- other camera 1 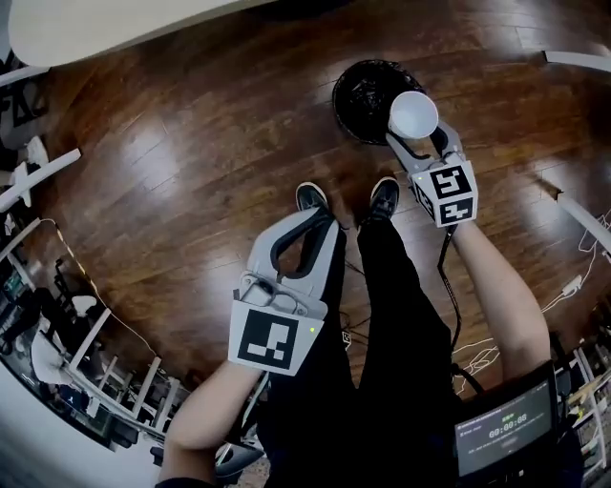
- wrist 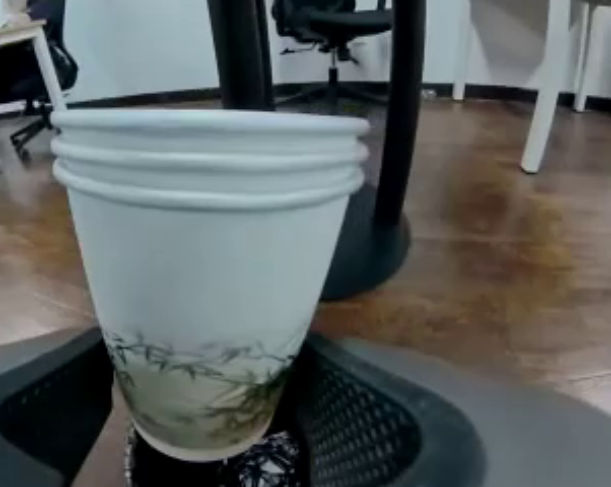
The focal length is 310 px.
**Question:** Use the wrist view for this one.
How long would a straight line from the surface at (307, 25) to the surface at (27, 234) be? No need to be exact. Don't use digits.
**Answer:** one hundred twenty-seven centimetres

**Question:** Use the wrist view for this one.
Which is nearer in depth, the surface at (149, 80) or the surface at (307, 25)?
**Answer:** the surface at (307, 25)

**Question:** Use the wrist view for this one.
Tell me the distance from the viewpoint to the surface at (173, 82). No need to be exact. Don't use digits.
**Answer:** one hundred sixty-three centimetres

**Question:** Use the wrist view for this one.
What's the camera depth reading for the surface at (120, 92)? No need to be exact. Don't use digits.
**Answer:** one hundred sixty-seven centimetres

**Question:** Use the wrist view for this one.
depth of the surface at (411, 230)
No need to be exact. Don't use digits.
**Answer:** eighty-two centimetres

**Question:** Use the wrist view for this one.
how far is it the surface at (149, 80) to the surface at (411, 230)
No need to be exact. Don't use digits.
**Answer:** one hundred eighty-one centimetres

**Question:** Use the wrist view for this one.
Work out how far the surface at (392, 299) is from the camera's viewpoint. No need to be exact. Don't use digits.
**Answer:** sixty-six centimetres

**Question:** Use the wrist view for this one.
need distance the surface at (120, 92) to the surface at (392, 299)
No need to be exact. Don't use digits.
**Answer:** two hundred nine centimetres

